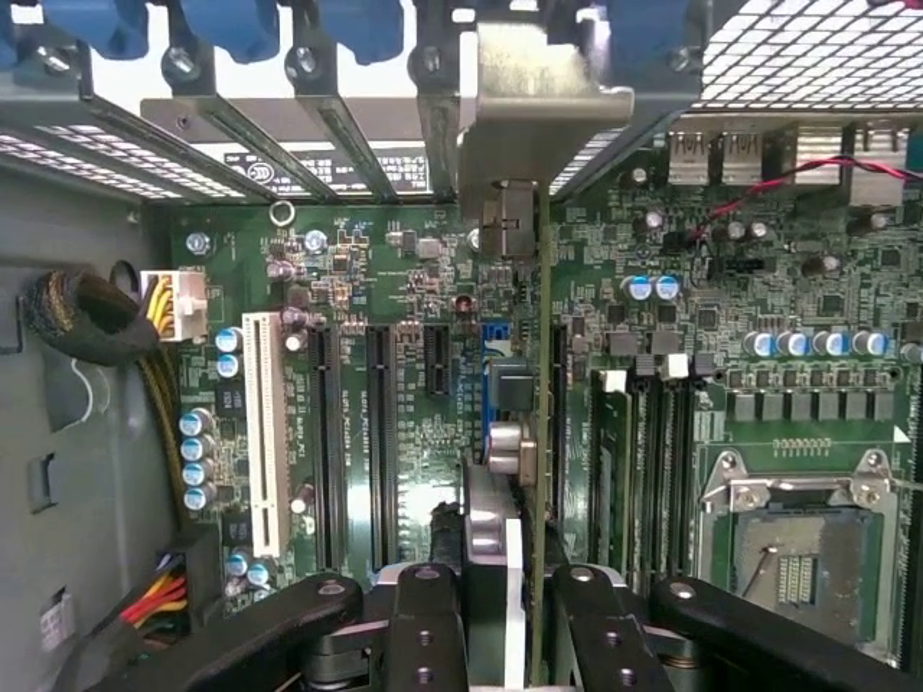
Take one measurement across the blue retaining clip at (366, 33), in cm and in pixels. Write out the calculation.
Physical size ~ 1.1 cm
Edges: (326, 33), (403, 33)
Apparent size = 403 - 326 = 77 px
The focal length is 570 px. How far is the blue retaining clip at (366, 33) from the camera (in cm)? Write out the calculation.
Depth = focal length * physical size / apparent size = 570 * 1.1 / 77 = 8.1 cm
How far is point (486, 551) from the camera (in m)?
0.114
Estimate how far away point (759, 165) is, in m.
0.185
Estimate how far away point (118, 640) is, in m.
0.161
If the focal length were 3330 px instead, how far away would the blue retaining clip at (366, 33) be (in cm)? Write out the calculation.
Depth = focal length * physical size / apparent size = 3330 * 1.1 / 77 = 47.6 cm
